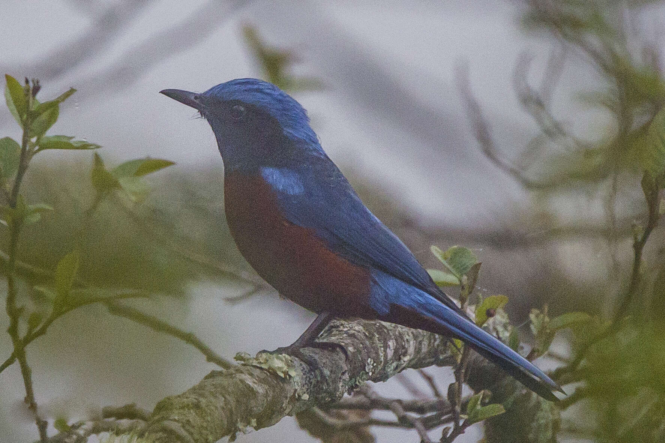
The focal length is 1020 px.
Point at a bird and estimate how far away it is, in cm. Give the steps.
Location: (323, 228)
Endpoints: (160, 92), (553, 400)
Size in pixels = √((553 - 160)² + (400 - 92)²) = 499 px
Physical size ≈ 20.0 cm
Depth = focal length × physical size / size in pixels = 1020 × 20.0 / 499 = 40.9 cm
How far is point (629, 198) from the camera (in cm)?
49.2
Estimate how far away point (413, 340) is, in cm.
44.9
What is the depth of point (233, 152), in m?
0.416
